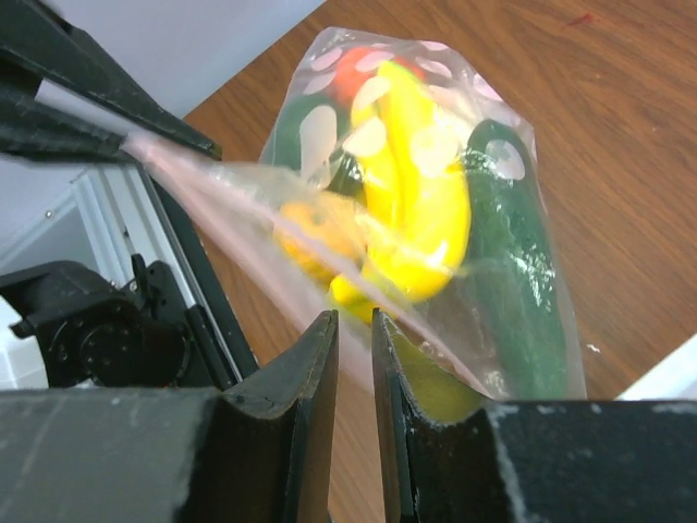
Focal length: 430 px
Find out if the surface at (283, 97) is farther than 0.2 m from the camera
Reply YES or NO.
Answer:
YES
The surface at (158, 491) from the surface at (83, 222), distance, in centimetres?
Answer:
57.7 cm
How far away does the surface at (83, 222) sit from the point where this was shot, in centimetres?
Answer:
50.8 cm
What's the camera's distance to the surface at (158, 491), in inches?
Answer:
1.2 in
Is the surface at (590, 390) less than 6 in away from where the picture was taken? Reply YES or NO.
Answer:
NO
